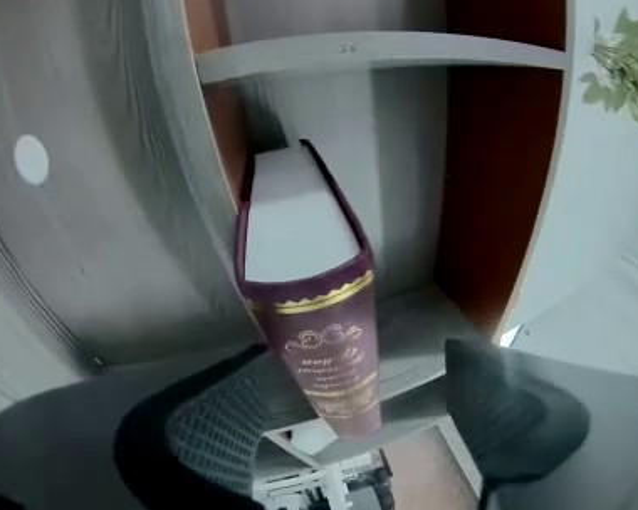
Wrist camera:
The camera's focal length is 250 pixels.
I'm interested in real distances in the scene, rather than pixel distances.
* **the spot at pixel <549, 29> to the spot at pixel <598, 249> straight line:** 0.897 metres.
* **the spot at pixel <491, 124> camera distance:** 0.166 metres.
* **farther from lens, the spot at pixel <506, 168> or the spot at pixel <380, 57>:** The spot at pixel <506, 168>.
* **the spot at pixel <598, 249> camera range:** 0.531 metres.
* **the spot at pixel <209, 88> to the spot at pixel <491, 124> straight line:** 0.213 metres.
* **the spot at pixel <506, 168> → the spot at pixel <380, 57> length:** 0.157 metres.
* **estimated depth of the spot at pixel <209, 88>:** 0.089 metres.
